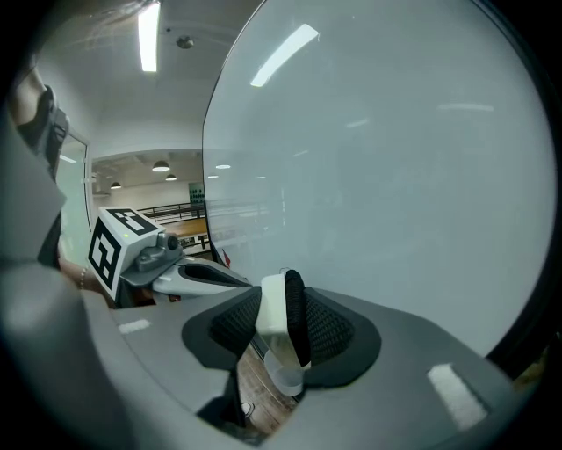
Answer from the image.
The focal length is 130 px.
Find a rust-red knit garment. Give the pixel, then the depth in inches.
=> not found
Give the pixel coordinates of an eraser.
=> (283,316)
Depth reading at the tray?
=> not in the image
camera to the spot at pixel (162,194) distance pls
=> 142.0 inches
